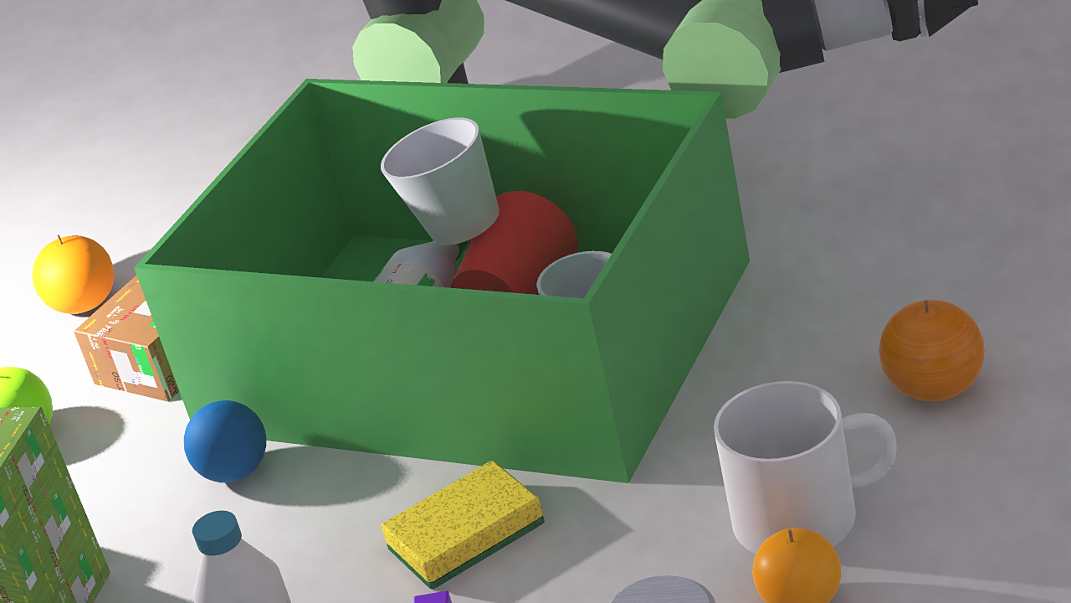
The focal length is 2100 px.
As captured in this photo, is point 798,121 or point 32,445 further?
point 798,121

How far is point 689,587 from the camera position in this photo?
4.407 ft

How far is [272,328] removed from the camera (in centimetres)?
166.8

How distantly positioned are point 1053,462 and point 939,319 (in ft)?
0.449

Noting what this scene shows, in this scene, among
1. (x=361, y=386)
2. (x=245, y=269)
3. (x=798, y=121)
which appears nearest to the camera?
(x=361, y=386)

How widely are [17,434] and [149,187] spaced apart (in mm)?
657

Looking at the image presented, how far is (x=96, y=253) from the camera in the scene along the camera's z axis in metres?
1.952

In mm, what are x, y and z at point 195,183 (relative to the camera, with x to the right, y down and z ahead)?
(-346, -120, 2141)

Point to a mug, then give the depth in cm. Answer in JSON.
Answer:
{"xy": [795, 480], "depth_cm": 146.7}

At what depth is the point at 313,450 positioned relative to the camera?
1.729m

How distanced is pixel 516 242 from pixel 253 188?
9.44 inches

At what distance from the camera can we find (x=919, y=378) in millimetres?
1584

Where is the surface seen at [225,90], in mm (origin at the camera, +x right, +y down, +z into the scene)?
(-339, -231, 2301)

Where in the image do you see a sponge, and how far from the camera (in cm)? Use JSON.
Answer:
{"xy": [463, 524], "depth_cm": 157.3}

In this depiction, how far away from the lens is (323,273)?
1.944m

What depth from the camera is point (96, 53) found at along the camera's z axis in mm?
2446

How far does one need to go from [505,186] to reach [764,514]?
1.647 ft

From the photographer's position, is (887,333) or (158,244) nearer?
(887,333)

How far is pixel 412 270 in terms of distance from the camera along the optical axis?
1797mm
